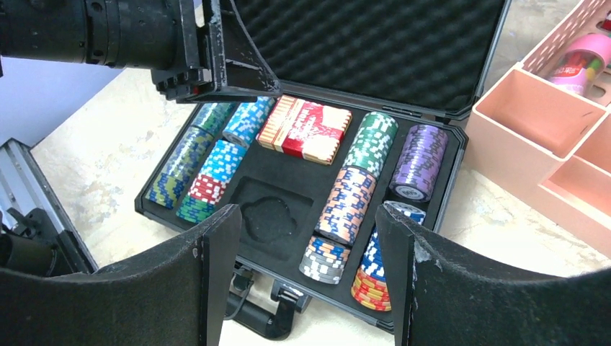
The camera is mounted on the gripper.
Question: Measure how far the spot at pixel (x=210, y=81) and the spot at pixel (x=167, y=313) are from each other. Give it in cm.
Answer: Close to 19.6 centimeters.

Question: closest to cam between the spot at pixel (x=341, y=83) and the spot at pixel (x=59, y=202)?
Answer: The spot at pixel (x=341, y=83), it seems.

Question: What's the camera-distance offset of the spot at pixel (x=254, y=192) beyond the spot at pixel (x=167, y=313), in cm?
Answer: It's 27.9 centimeters farther away.

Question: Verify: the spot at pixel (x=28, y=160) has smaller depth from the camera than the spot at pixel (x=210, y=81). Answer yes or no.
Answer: No

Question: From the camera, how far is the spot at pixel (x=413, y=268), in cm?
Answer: It's about 9.8 centimeters away.

